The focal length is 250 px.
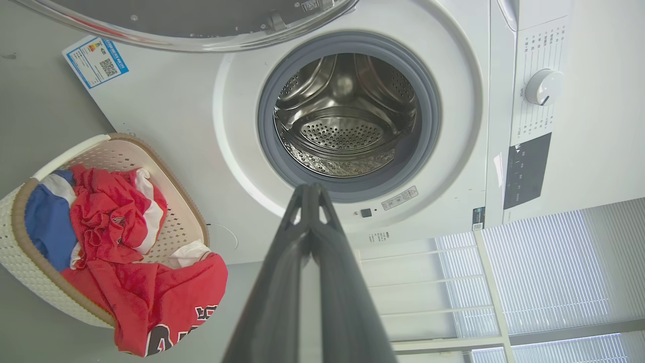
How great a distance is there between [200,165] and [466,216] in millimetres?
588

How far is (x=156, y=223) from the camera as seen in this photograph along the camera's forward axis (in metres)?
0.480

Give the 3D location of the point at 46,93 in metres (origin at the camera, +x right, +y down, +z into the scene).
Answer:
(-0.493, -0.146, 0.417)

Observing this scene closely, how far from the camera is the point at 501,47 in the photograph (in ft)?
1.202

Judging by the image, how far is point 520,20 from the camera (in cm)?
34.6

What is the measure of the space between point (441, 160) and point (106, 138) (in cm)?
57.6

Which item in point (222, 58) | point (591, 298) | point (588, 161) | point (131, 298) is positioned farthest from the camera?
point (591, 298)

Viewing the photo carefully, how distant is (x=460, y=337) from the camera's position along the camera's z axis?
5.634 feet

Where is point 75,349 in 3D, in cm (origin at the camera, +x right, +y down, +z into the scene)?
(-40.9, 29.3, 38.2)

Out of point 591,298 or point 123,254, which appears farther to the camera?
point 591,298

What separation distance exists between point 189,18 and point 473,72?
41.1 cm

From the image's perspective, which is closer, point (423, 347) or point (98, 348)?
point (98, 348)

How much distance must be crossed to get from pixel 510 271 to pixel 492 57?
6.395ft

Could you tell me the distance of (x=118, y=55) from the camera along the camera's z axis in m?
0.420

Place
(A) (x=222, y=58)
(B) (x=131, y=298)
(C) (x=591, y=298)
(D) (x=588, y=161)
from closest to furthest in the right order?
(B) (x=131, y=298), (A) (x=222, y=58), (D) (x=588, y=161), (C) (x=591, y=298)

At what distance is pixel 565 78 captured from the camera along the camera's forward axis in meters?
0.393

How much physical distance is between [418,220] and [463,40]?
36.0 cm

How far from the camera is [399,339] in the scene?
182.3 cm

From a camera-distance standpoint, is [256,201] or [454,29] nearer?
[454,29]

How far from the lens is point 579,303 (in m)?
1.510

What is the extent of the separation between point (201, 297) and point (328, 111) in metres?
0.647

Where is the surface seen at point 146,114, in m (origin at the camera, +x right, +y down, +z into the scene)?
(-0.341, -0.118, 0.477)

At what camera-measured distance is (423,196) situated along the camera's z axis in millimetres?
538
